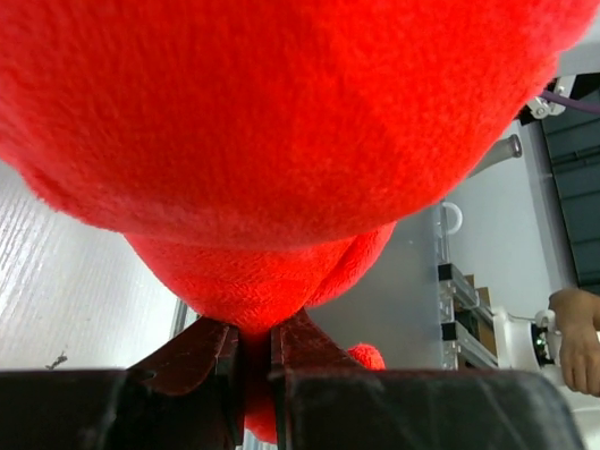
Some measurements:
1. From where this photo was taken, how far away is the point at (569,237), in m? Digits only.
2.345
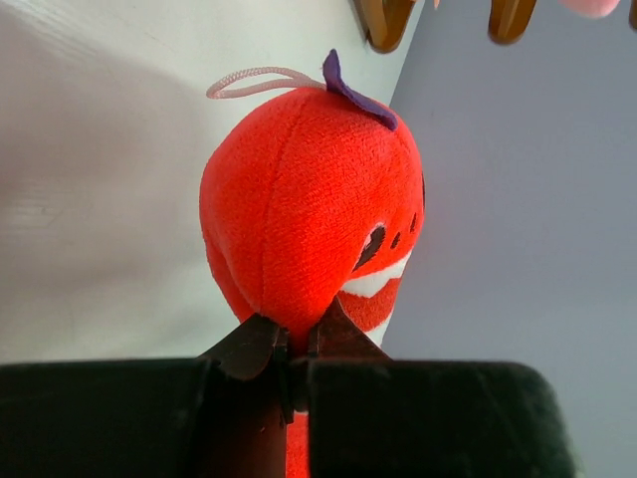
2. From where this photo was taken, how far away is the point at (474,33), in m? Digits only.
0.695
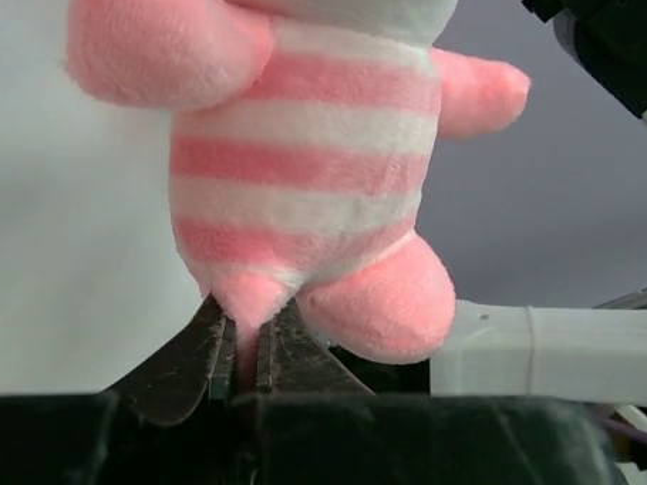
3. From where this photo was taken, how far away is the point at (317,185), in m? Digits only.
0.124
